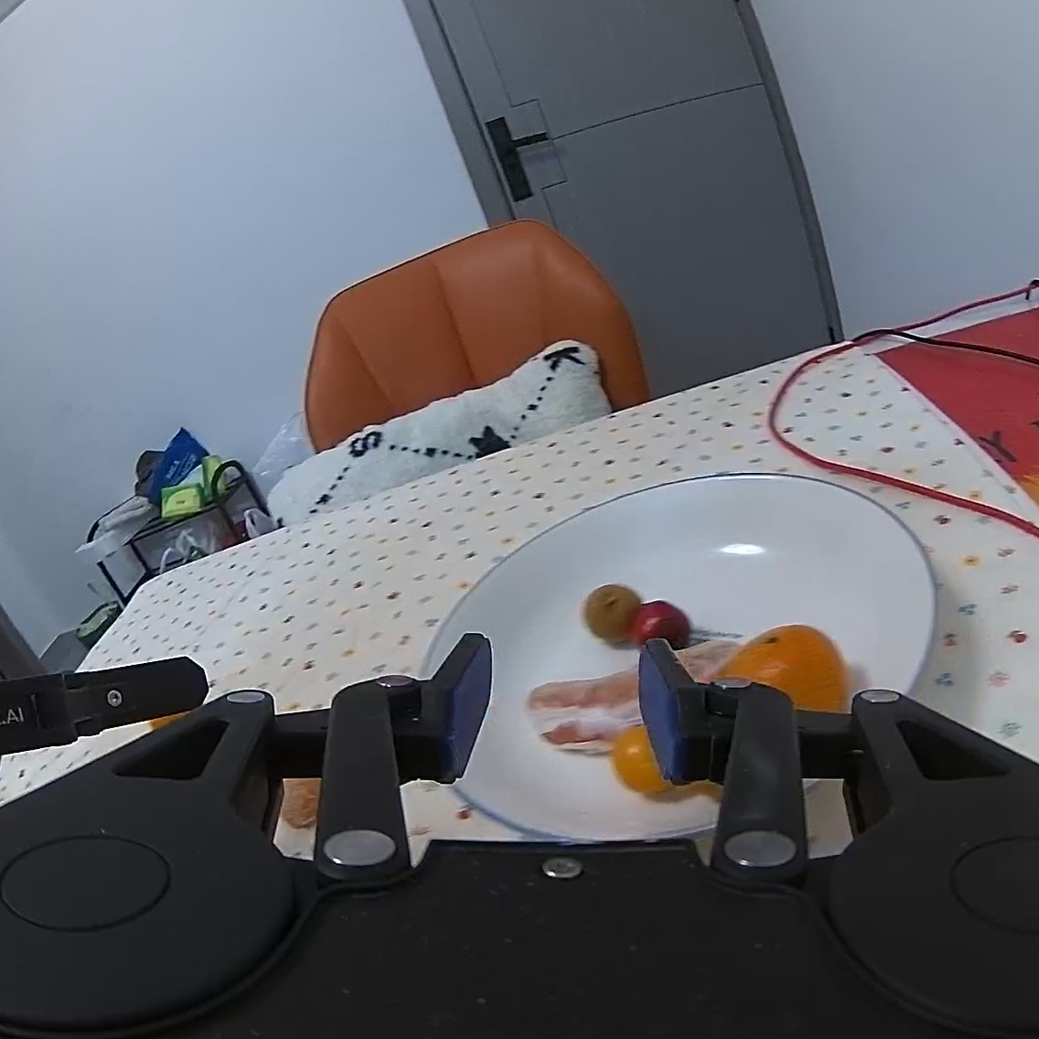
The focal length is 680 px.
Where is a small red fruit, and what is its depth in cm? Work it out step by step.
Position in the image: (657, 621)
Edge pixels: (633, 622), (689, 626)
Size in pixels = sqrt((689 - 633)^2 + (626 - 622)^2) = 56 px
Real size ≈ 2.4 cm
Distance from the camera = focal length * real size / size in pixels = 680 * 2.4 / 56 = 29.1 cm
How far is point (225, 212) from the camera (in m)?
1.708
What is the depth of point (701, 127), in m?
1.654
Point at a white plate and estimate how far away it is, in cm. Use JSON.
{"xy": [753, 555], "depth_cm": 31.2}
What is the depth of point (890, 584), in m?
0.241
